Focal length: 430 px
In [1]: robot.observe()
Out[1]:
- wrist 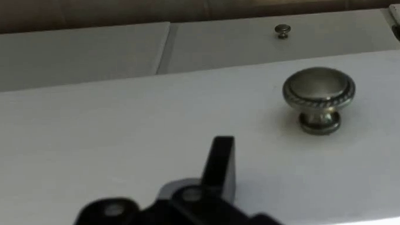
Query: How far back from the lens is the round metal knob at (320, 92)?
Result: 16.0 centimeters
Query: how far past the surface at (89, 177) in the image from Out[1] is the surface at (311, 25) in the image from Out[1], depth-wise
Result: 62.9 centimeters
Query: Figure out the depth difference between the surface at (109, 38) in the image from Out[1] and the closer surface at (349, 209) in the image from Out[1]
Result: 74.1 centimeters
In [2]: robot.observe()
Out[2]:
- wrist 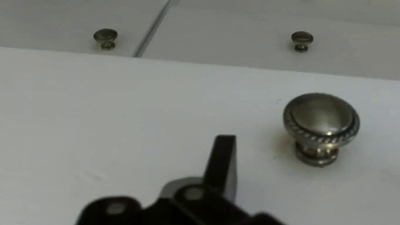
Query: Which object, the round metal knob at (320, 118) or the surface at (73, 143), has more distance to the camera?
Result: The surface at (73, 143)
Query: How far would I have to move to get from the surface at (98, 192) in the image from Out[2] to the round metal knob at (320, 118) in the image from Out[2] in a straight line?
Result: 9.1 centimeters
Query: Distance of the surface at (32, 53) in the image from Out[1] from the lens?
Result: 86.4 centimeters
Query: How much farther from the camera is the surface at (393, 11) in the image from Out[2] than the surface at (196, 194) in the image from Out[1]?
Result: 54.3 centimeters
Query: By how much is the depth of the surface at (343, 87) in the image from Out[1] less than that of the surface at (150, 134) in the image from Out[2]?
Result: 3.6 centimeters
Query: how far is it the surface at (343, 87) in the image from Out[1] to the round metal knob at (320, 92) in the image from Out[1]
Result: 1.0 centimeters
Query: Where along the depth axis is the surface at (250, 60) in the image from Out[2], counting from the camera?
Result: 54.5 centimeters
